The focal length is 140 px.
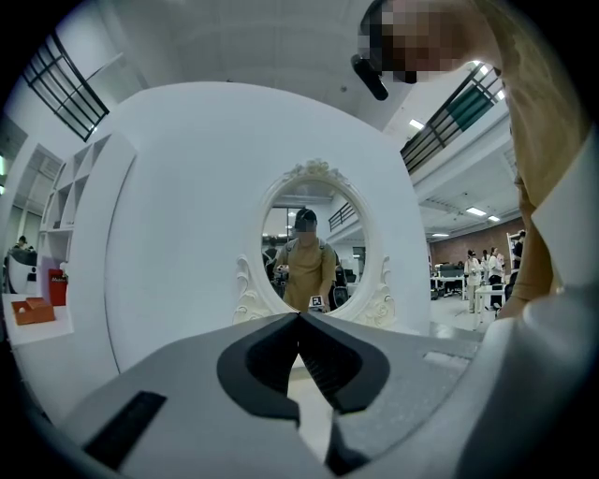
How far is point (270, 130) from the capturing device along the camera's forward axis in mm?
639

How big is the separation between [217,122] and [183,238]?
0.693 metres

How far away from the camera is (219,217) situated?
50.6 centimetres

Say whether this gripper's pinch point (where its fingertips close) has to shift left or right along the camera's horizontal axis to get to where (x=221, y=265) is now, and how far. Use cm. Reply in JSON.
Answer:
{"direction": "left", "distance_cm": 28.5}

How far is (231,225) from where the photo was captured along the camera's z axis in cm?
50.9

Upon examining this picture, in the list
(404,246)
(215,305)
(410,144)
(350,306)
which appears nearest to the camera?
(215,305)

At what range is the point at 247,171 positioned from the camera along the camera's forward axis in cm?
56.4

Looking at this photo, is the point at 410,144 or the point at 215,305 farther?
the point at 410,144

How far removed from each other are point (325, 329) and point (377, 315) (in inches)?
23.29

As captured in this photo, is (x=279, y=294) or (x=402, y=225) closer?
(x=279, y=294)

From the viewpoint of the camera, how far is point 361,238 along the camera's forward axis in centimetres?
62.3

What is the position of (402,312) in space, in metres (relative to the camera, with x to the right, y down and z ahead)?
(0.506, 0.342, 0.549)

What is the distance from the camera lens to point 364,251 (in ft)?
1.991

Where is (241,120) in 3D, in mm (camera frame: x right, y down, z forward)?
(-318, -690, 632)

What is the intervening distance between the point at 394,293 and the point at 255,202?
28.59 inches

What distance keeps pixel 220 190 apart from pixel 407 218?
0.952m

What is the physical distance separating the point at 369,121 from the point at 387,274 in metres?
5.126

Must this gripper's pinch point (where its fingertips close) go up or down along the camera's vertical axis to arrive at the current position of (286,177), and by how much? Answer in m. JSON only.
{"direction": "up", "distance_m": 0.323}

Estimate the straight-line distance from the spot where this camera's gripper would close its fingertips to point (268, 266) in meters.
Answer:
0.441

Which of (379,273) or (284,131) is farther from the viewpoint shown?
(284,131)

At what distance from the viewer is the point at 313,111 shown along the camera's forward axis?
74.4 cm

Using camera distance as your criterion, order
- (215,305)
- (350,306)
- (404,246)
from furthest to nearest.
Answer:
(404,246) → (350,306) → (215,305)

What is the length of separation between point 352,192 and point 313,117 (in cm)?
59.2

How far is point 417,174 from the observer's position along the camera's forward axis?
7.081ft

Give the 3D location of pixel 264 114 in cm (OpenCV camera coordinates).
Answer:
(-19.8, -75.4, 66.6)

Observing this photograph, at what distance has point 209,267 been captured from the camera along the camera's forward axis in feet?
1.523

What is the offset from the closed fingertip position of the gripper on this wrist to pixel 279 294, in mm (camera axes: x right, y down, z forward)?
(-77, 147, 403)
